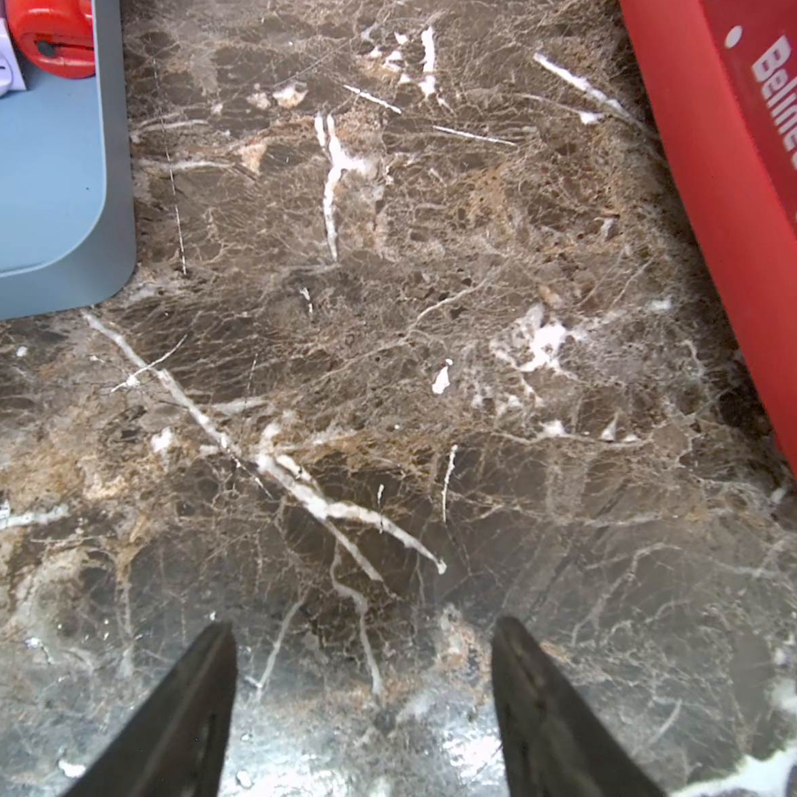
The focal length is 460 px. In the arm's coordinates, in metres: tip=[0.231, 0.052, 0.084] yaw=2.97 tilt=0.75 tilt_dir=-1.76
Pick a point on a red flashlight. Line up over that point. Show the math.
Red flashlight: pixel (48, 21)
Going straight down, the gripper lands at: (361, 595)
Offset right in the picture ≈ -0.131 m
Offset up in the picture ≈ 0.207 m
Picture right, in the arm's axes = (cos(yaw), sin(yaw)) = (cos(2.97), sin(2.97)) = (-0.985, 0.171)
Picture up, in the arm's axes = (-sin(yaw), cos(yaw)) = (-0.171, -0.985)
Move = offset right * picture right + offset up * picture up = -0.131 * (-0.985, 0.171) + 0.207 * (-0.171, -0.985) = (0.094, -0.226) m
New position = tip + move = (0.231, 0.052) + (0.094, -0.226) = (0.325, -0.174) m
Distance to move = sqrt(0.094^2 + (-0.226)^2) = 0.245 m
Lined up already (within 0.02 m)? 0.245 >= 0.02, so no
